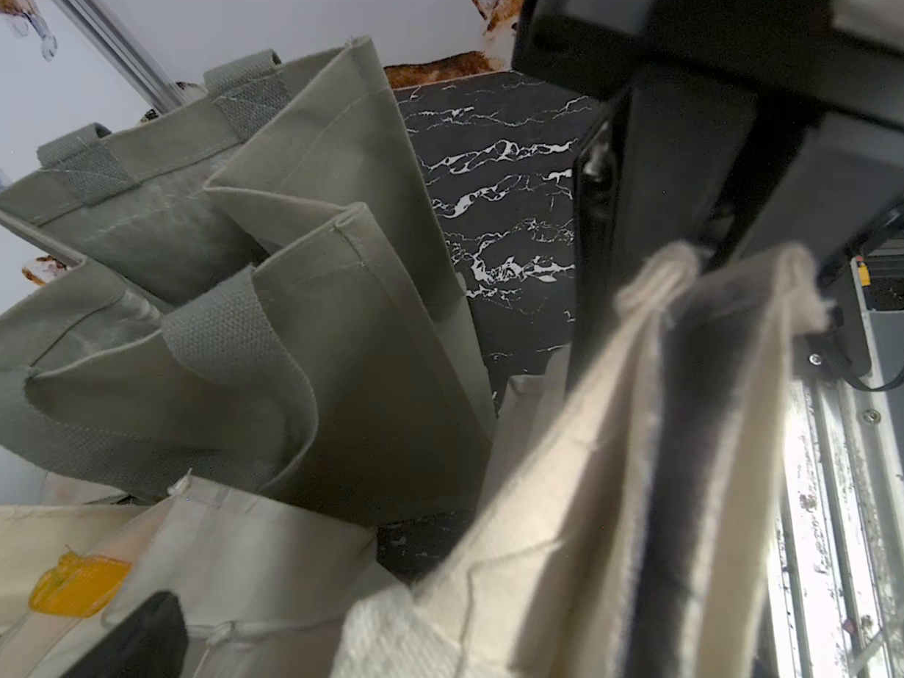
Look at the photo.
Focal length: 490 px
Lateral shift needed to align the end effector with the bag at [250, 344]? Use inches. Just about 2.7 inches left.
After a 6.9 inches push forward along its pointing axis, is the end effector still shy of the bag at [250, 344]? No.
